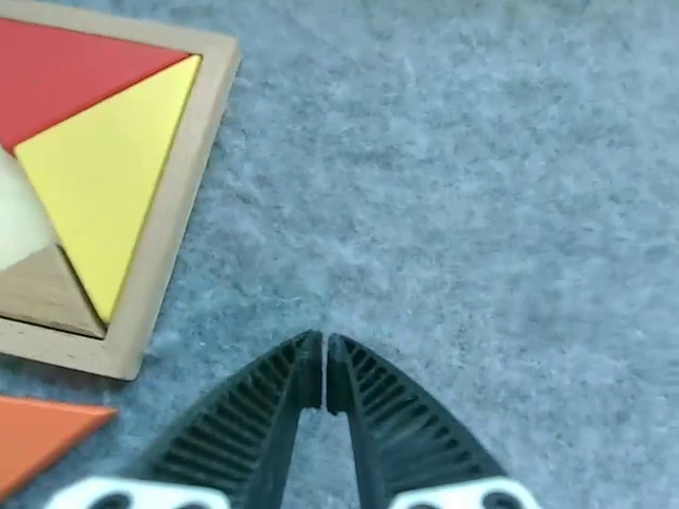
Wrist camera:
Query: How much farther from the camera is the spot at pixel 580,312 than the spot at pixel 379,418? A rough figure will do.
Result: Around 6 centimeters deeper.
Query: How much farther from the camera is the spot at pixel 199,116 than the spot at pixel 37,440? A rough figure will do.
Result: Around 3 centimeters deeper.
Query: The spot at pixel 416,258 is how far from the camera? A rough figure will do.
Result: Approximately 16 centimeters.
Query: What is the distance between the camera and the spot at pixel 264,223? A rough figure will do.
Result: That's 16 centimeters.
